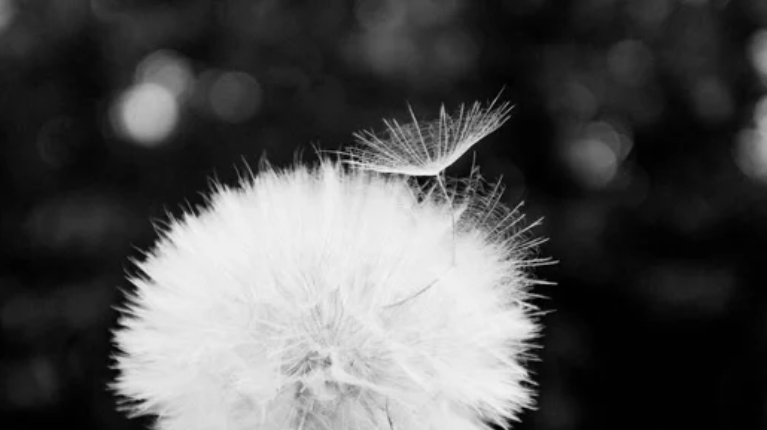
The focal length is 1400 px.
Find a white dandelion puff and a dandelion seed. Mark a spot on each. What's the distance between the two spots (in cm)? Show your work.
White dandelion puff: at (329, 339), depth ≈ 15.6 cm
Dandelion seed: at (425, 142), depth ≈ 16.3 cm
Gap in the image plane ≈ 2.5 cm
Depth gap = 16.3 - 15.6 = 0.7 cm
Straight-line distance = sqrt(gap in the image plane^2 + depth gap^2) = sqrt(2.5^2 + 0.7^2) = 2.6 cm
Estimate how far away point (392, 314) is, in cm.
15.5
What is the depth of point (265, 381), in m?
0.152
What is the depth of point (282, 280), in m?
0.155
